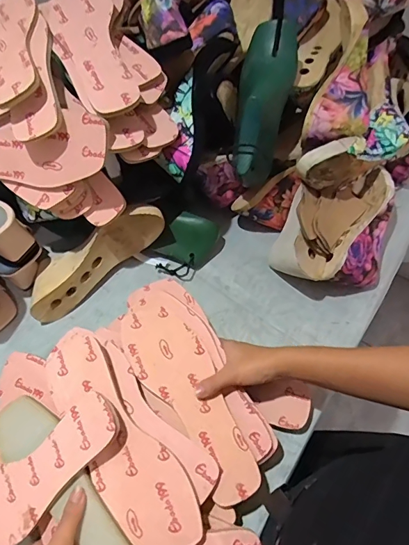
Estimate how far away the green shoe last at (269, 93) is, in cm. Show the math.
Endpoints: (284, 19), (243, 185)
True span ≈ 24.2 cm
Apparent span = √((284 - 243)² + (185 - 19)²) = 171 px
Focal length ≈ 420 px
Distance = focal length · true span / apparent span = 420 · 24.2 / 171 = 59.4 cm
